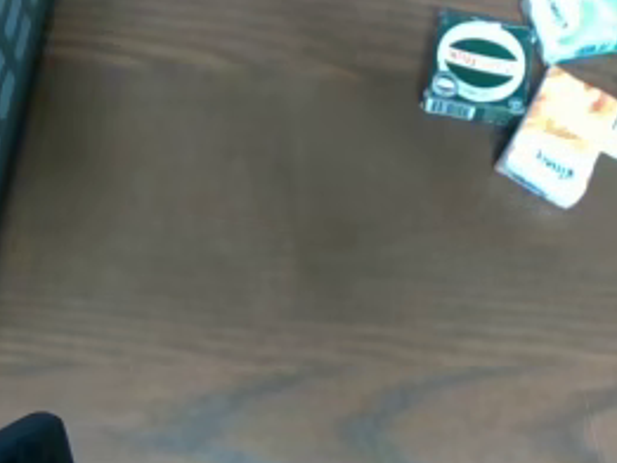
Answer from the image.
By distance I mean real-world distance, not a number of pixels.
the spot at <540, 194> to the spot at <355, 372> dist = 5.9 in.
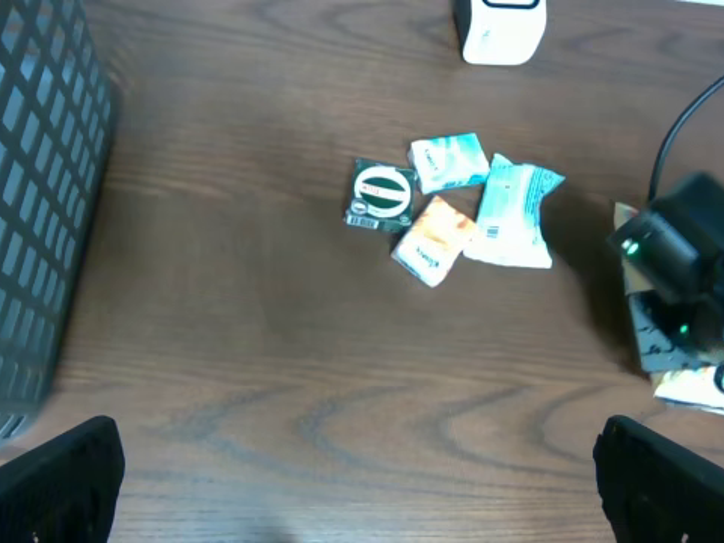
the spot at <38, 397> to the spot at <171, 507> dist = 5.2 in.
